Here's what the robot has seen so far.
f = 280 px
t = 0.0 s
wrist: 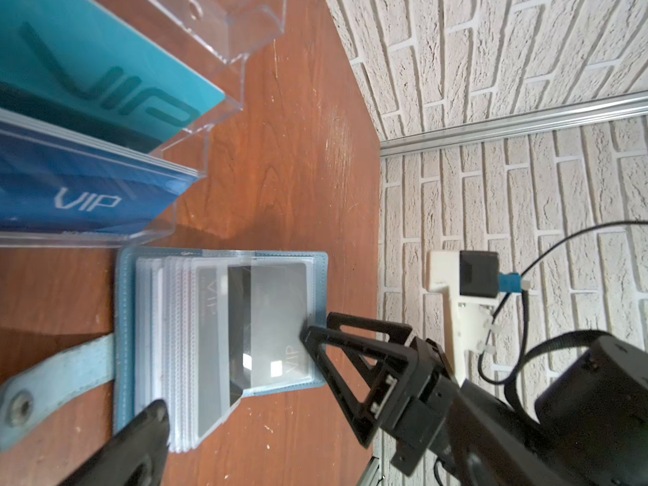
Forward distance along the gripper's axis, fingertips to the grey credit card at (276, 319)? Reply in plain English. That'd be 108 mm.
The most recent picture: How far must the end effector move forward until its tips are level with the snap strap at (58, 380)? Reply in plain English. About 26 mm along the axis.
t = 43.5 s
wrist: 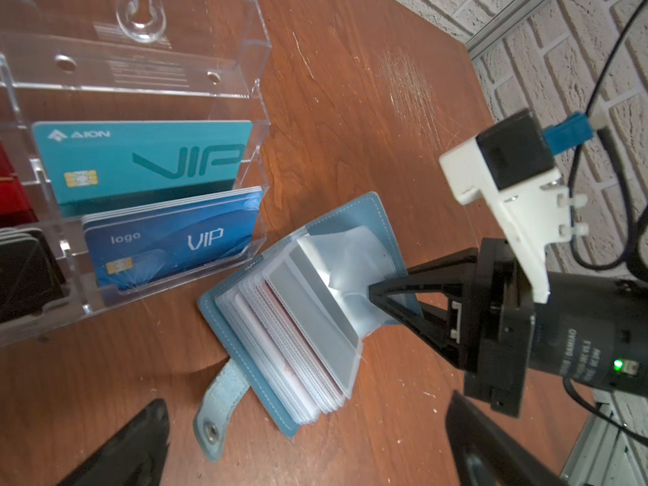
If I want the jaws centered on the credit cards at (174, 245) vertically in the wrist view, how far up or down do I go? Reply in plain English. Offset is 22 mm up.
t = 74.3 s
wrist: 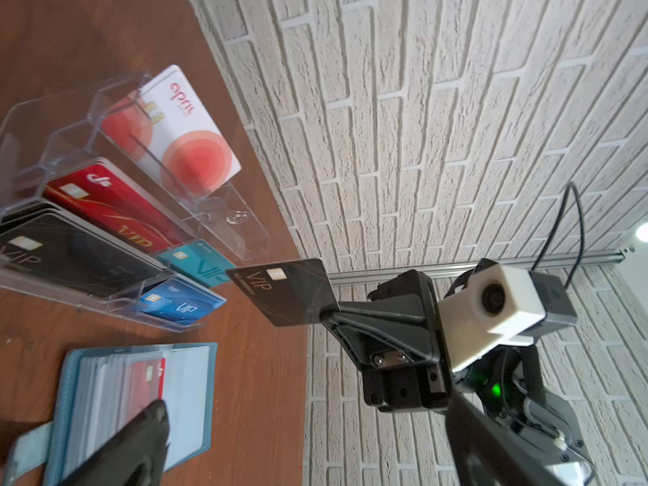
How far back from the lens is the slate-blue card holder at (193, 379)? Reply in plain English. Close to 288 mm.
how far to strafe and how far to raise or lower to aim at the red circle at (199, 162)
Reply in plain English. 79 mm left and 46 mm up, roughly.
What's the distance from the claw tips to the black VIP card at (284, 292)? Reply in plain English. It's 87 mm.
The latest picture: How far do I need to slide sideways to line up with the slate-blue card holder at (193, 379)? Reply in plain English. For the slate-blue card holder at (193, 379): 115 mm left.
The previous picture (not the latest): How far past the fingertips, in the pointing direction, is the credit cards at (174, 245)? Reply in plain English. 76 mm more.
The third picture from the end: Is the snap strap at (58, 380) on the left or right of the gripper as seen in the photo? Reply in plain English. Should be left.
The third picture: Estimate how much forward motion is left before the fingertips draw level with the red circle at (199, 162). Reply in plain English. Around 157 mm to go.
